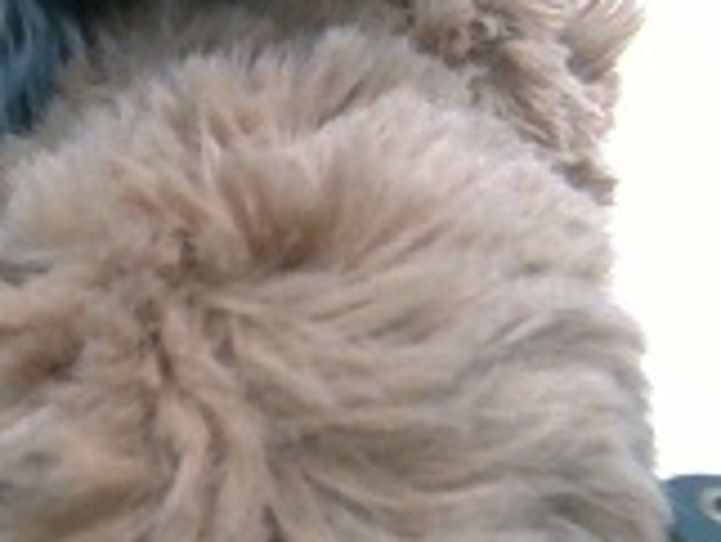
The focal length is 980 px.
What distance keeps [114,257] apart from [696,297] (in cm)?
20.5

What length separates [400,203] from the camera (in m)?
0.080

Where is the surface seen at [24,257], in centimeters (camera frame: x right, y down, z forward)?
(-2.8, -0.1, 7.7)

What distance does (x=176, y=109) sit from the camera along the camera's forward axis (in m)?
0.083

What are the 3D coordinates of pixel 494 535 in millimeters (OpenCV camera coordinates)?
(9, 19, 70)

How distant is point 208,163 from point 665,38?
33.0 centimetres

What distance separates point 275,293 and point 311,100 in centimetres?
2.0

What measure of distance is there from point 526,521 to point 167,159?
0.039 m

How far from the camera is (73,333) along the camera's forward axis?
0.073 m

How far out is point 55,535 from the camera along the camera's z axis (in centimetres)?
6.5

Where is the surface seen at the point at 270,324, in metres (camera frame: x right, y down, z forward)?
(-0.007, 0.004, 0.074)

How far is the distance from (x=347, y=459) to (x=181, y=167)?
0.027m

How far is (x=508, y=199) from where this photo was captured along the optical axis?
0.084 metres

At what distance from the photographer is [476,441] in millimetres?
72

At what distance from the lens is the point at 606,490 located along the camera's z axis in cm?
7.5

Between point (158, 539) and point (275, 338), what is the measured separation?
1.7 cm

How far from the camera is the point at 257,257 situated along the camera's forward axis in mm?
77

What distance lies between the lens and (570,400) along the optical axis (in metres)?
0.076
